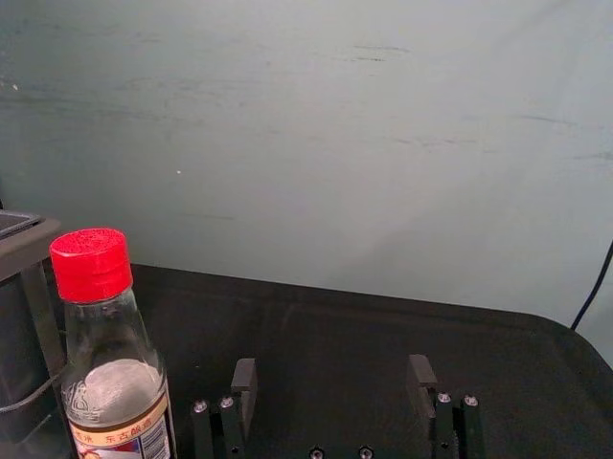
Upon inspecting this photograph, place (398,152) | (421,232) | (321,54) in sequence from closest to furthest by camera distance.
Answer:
1. (321,54)
2. (398,152)
3. (421,232)

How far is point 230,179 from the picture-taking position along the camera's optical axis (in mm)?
743

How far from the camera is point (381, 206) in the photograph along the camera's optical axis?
72.4 cm

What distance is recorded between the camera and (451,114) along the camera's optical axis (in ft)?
2.096

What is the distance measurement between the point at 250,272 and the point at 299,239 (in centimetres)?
13.8

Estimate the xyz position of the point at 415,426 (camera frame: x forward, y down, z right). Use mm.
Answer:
(312, 164, 91)

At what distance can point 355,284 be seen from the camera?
31.62 inches

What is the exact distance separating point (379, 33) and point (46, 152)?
2.286ft

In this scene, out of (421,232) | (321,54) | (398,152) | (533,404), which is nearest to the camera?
(533,404)

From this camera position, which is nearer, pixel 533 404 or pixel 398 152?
pixel 533 404

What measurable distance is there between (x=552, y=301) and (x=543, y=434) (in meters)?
0.531

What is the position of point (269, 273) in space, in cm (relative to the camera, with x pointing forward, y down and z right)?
(82.1, 9.5, -7.9)

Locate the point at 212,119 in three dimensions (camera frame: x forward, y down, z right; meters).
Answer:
(0.701, -0.208, -0.174)

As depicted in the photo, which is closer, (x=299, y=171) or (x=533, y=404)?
(x=533, y=404)

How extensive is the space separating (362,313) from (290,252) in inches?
15.10

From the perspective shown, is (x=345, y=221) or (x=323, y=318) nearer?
(x=323, y=318)

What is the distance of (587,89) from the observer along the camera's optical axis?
1.945ft

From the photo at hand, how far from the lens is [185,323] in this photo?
393 mm

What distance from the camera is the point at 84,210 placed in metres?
0.820

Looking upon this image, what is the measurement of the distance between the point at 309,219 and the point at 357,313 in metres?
0.355

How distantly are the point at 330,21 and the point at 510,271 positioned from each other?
0.572 metres

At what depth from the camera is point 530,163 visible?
25.64 inches

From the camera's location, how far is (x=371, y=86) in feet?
2.098
